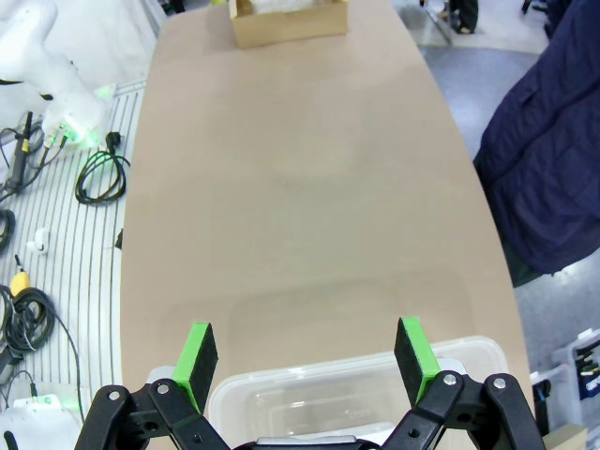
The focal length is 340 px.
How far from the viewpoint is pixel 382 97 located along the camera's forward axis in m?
0.59

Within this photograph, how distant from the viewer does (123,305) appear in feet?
1.56

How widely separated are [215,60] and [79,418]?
0.81 m

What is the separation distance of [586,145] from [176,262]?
65.8 cm

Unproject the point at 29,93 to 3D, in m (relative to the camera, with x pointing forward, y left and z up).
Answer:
(1.392, 1.547, 0.795)

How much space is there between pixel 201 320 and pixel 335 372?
0.712ft

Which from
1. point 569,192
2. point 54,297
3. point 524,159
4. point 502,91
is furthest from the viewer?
point 502,91

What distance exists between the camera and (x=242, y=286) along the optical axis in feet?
1.56

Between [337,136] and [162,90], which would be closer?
[337,136]

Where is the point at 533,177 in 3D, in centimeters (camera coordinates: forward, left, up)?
(50.7, -41.8, 9.8)

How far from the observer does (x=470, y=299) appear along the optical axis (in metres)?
0.44

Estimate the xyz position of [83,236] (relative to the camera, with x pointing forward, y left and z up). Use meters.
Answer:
(0.675, 0.495, -0.010)

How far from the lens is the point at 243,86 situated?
24.43 inches

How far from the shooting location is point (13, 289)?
1.998 ft

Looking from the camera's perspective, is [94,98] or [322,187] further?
[94,98]

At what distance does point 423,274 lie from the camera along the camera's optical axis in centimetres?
46.2

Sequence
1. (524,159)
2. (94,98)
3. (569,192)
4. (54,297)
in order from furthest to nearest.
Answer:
(94,98)
(54,297)
(524,159)
(569,192)

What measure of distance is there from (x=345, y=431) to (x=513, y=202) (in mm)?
504

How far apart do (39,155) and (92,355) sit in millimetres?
617

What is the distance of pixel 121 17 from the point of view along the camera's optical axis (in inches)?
54.88

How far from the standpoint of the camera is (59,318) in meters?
0.58

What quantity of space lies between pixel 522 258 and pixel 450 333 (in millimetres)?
318
